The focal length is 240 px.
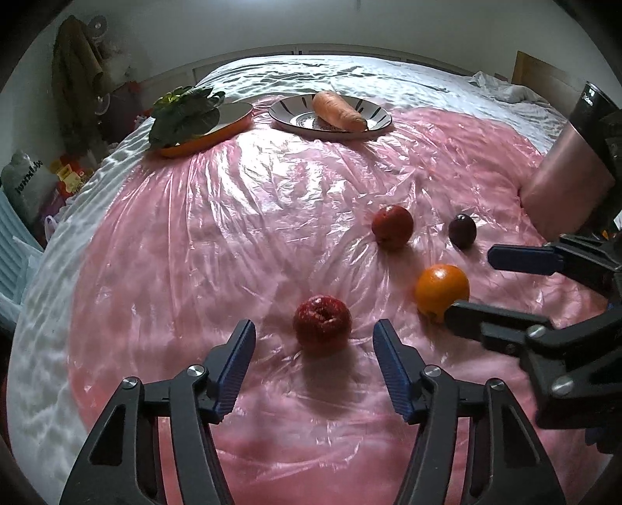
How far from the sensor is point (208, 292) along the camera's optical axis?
0.14 meters

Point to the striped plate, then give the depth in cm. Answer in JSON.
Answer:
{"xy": [373, 116], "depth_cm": 34.0}

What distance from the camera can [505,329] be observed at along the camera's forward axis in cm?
7.2

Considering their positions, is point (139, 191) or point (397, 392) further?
point (139, 191)

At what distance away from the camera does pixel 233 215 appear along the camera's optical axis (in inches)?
7.00

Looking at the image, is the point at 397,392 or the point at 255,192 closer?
the point at 397,392

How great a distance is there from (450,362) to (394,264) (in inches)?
3.13

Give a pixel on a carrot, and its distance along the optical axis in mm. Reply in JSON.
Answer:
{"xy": [340, 110], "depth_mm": 261}

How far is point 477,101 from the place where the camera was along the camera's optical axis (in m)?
0.54

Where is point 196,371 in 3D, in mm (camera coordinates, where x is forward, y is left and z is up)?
(72, 42, -39)

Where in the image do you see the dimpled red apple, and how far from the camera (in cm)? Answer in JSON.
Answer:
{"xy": [323, 324], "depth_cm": 11.8}

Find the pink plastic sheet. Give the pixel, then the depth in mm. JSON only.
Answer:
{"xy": [233, 217], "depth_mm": 177}

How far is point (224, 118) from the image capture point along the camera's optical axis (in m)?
0.30

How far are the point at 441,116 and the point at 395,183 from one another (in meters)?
0.29

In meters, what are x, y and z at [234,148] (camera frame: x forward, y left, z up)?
(0.237, 0.087, 0.128)

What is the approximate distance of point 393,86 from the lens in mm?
477

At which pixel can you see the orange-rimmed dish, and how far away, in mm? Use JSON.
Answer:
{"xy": [218, 128], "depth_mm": 286}

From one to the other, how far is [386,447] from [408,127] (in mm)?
375

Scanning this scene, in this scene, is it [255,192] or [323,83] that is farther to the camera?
[323,83]

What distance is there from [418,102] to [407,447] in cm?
56.0

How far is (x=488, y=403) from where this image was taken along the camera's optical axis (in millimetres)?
52

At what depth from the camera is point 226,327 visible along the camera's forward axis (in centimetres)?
13.2
